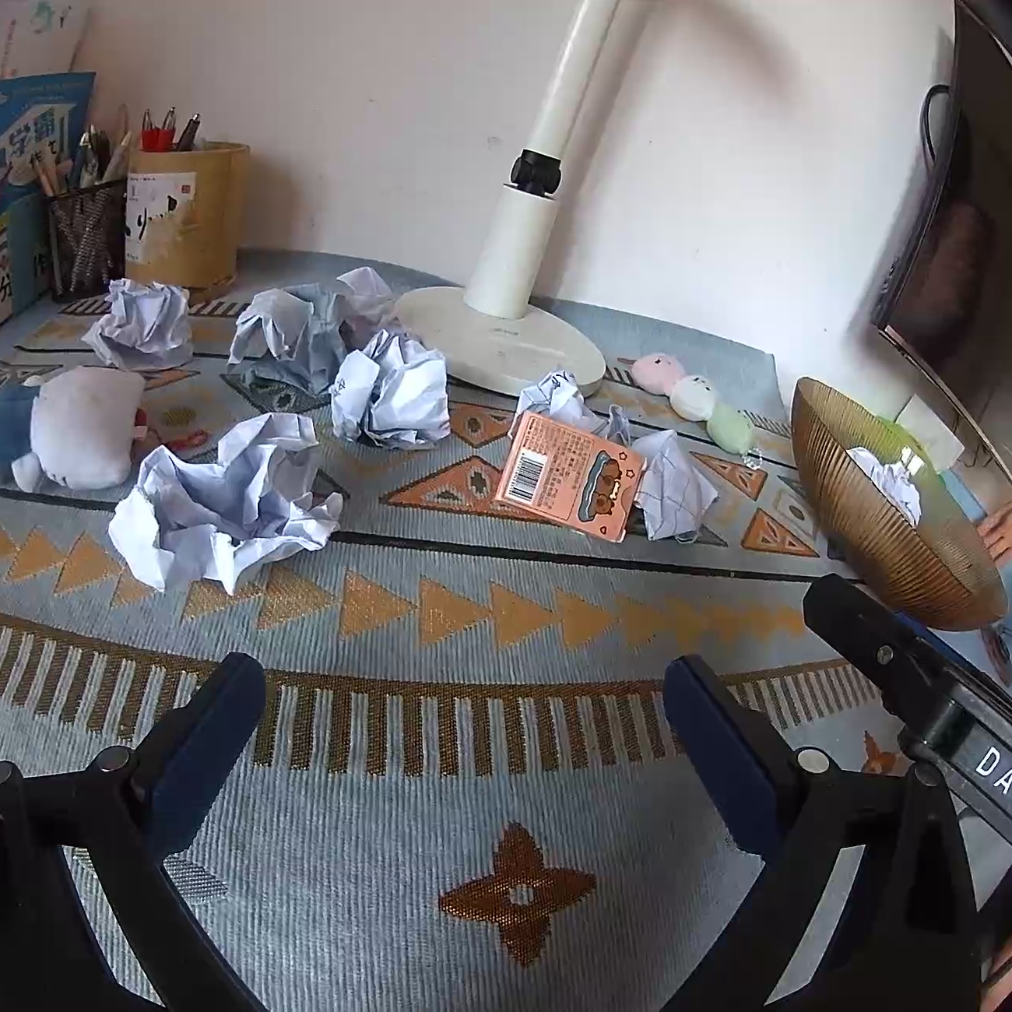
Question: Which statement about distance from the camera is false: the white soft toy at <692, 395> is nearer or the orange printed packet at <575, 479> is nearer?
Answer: the white soft toy is nearer

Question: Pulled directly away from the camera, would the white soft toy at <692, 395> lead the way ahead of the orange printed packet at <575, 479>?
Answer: yes

